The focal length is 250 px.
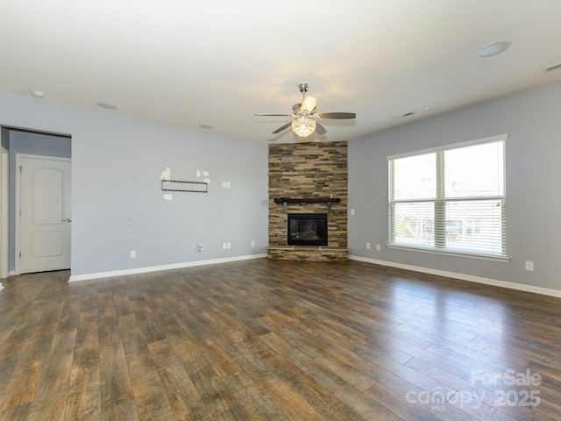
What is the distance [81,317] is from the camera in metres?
2.70

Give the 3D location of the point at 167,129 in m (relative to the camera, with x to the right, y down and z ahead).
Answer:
(-2.21, -1.59, 4.94)

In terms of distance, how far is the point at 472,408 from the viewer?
1.43 meters

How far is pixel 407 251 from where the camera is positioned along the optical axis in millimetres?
4902

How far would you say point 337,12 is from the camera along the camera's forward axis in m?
2.14

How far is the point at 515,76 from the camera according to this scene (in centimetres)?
316

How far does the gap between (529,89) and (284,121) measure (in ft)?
11.8

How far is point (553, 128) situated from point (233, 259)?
5.69 meters

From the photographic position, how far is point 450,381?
1.66 metres

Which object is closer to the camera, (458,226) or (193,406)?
(193,406)

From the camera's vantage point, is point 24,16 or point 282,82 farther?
point 282,82

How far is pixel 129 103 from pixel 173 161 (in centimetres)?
129

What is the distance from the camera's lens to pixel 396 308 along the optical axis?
2893 millimetres

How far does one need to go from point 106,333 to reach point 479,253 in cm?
503

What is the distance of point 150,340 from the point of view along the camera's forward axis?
2193 mm

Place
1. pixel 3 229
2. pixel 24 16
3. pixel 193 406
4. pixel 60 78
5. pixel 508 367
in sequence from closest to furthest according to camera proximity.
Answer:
1. pixel 193 406
2. pixel 508 367
3. pixel 24 16
4. pixel 60 78
5. pixel 3 229

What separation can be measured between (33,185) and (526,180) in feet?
26.6

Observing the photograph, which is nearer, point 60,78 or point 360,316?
point 360,316

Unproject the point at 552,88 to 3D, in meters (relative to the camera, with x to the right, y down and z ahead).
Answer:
(3.61, -1.62, 3.34)

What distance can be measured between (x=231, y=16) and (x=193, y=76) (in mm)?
1190

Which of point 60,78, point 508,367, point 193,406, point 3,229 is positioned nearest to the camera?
point 193,406

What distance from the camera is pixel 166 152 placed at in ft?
16.2

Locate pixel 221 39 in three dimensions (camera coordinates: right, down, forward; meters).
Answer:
(-0.58, -1.68, 2.48)
